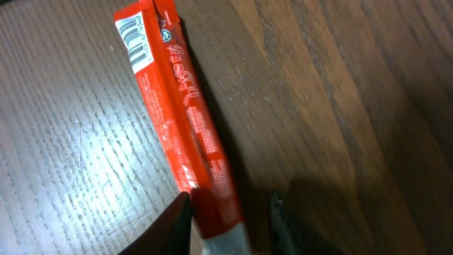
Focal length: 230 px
If the jaws kept going straight ahead, would they pass within 3 centimetres of the packet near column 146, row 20? (yes/no) Answer: No.
What move in the gripper's own frame would carry the fingertips to the little barcode (centimetres)? Number only. Positive means right and down and forward. Answer: -4.8, -7.0, 5.3
What is the remaining forward travel for the fingers to reach the packet (centimetres)? Number only. Answer: 5.2
